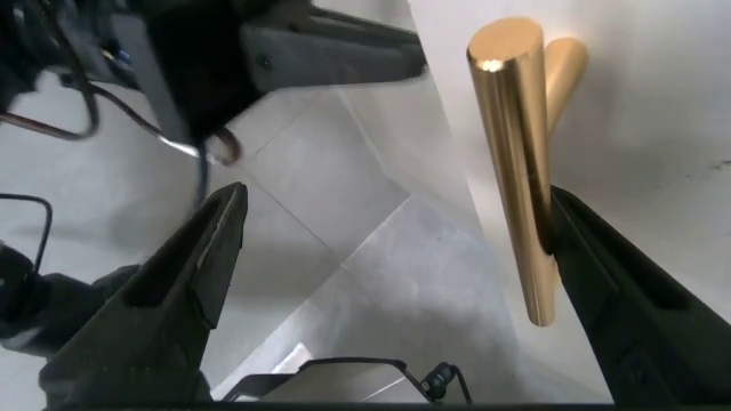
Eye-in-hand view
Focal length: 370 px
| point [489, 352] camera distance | 697 millimeters. |
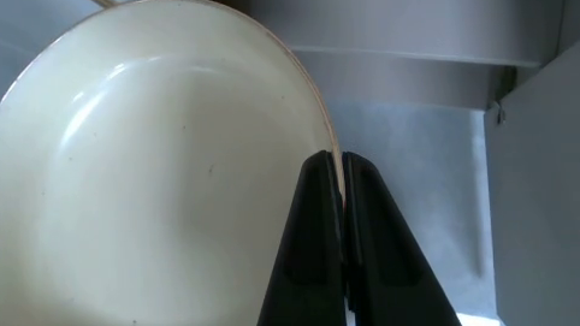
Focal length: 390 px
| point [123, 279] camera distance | 167 millimeters. |
